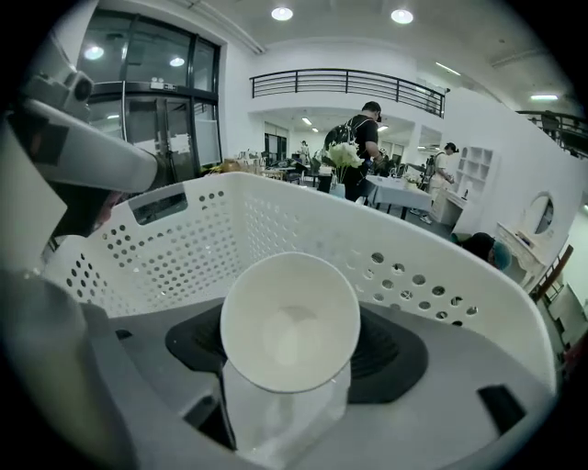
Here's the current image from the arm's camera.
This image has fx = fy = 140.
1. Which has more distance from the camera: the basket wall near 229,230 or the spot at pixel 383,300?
The basket wall near 229,230, I'd say.
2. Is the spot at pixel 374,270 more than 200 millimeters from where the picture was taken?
No.
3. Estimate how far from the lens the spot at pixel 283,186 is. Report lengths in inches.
5.5 inches.
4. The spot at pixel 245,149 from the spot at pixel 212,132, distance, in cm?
They're about 125.7 centimeters apart.
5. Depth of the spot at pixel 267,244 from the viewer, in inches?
Around 7.8 inches.
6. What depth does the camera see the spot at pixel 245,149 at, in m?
Around 4.202 meters.
